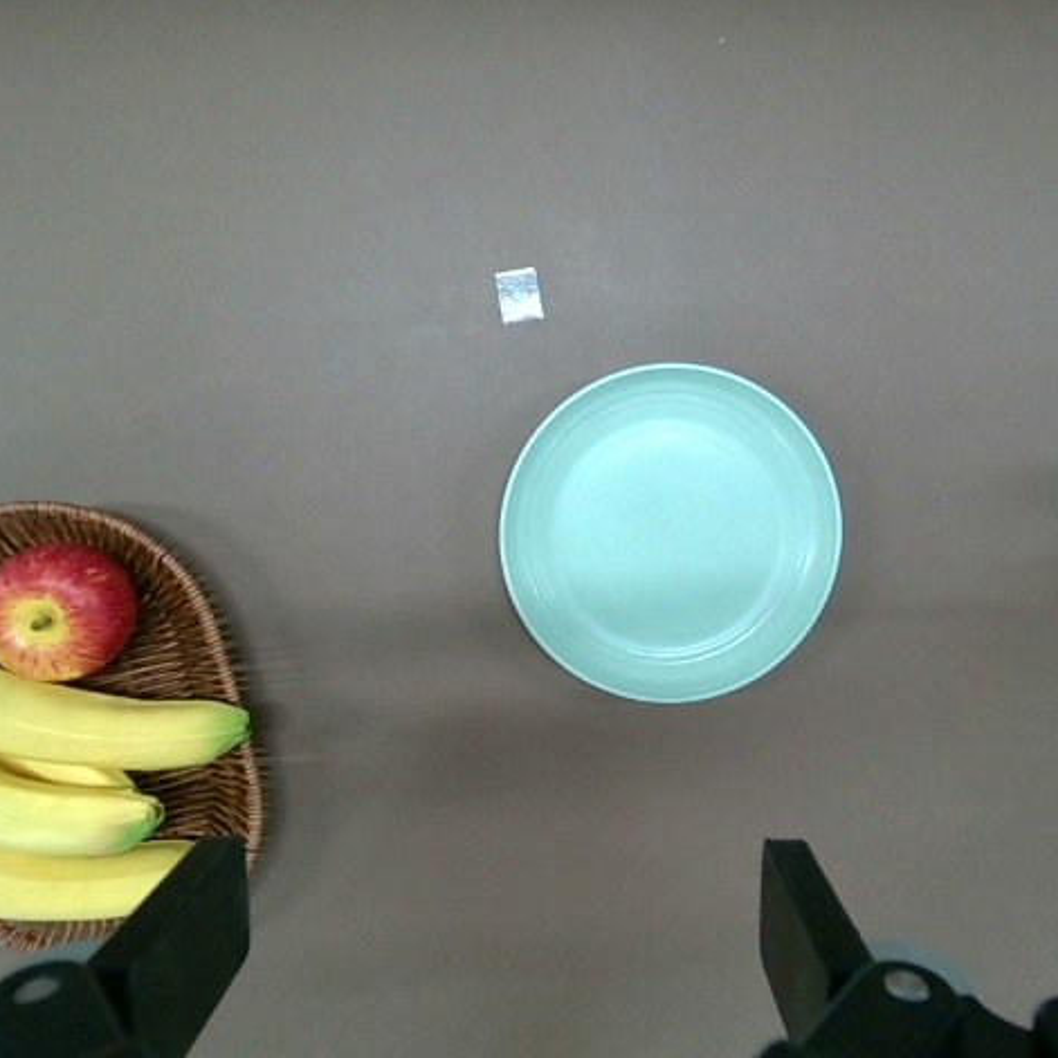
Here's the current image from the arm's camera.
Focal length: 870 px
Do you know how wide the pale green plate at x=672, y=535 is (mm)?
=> About 196mm across.
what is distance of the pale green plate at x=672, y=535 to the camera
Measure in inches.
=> Depth: 20.4in.
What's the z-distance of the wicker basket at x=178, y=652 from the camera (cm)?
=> About 51.0cm.
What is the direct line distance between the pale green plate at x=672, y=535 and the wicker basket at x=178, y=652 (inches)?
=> I'd say 11.8in.
